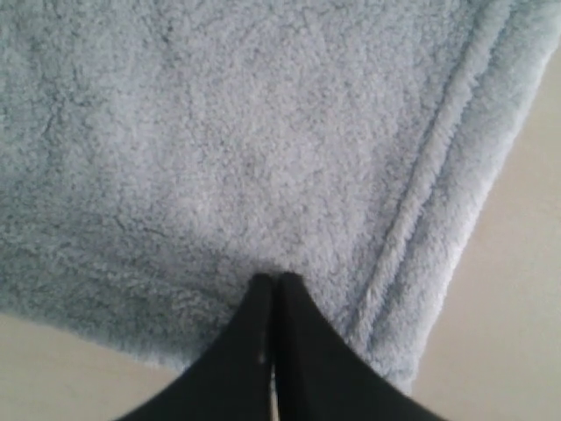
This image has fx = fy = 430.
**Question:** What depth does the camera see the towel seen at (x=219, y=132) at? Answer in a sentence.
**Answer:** Along the camera's viewing axis, the towel seen at (x=219, y=132) is 11.5 cm out.

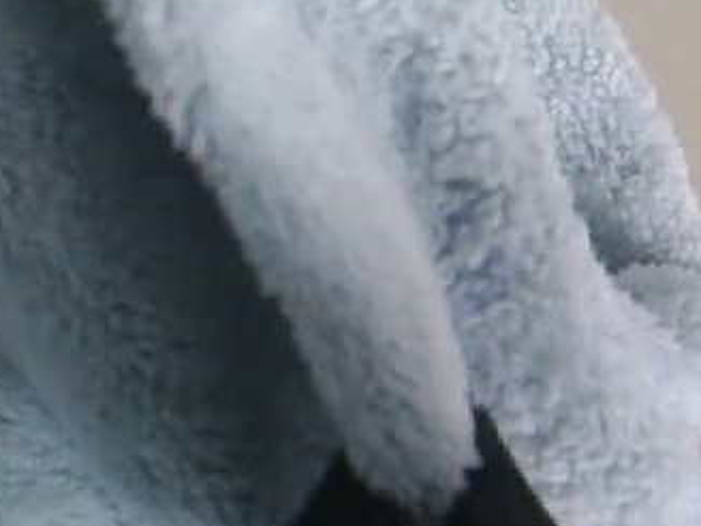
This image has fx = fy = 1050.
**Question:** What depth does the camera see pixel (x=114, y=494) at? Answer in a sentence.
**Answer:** Along the camera's viewing axis, pixel (x=114, y=494) is 13.7 cm out.

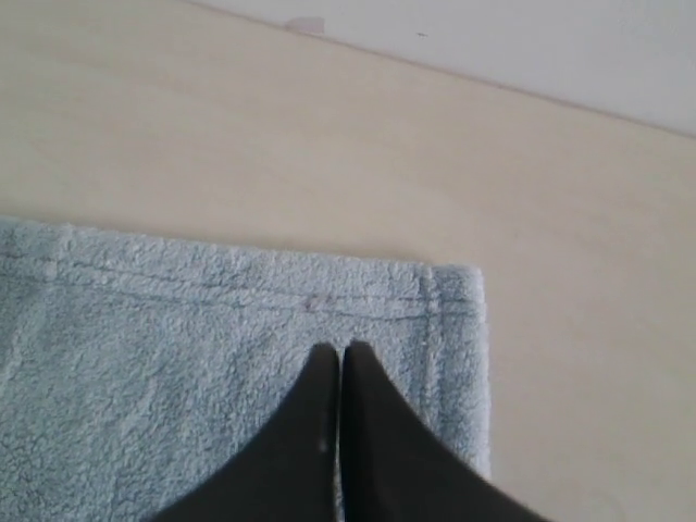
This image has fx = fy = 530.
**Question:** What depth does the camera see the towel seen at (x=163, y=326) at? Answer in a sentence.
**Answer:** Along the camera's viewing axis, the towel seen at (x=163, y=326) is 18.2 cm out.

